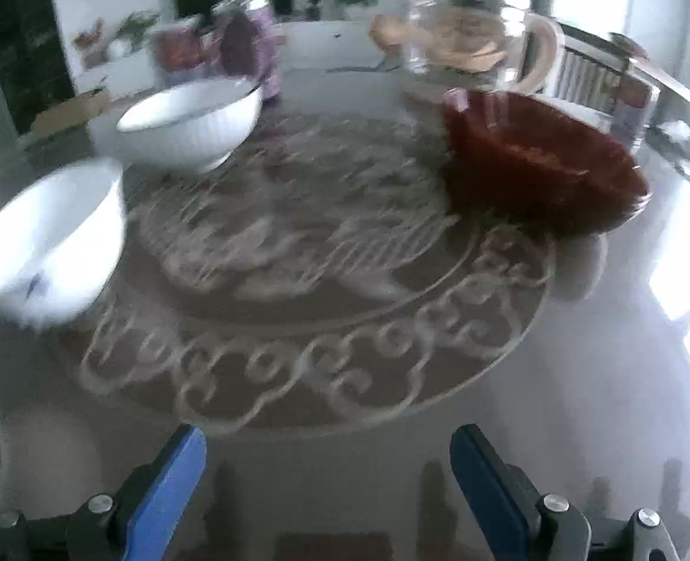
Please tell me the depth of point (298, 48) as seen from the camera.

2.282 m.

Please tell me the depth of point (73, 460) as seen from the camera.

0.110 m.

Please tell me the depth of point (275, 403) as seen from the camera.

0.138 m.

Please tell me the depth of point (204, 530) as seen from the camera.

0.100 m.

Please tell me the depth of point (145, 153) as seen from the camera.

0.226 m.

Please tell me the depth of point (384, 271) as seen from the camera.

0.192 m.

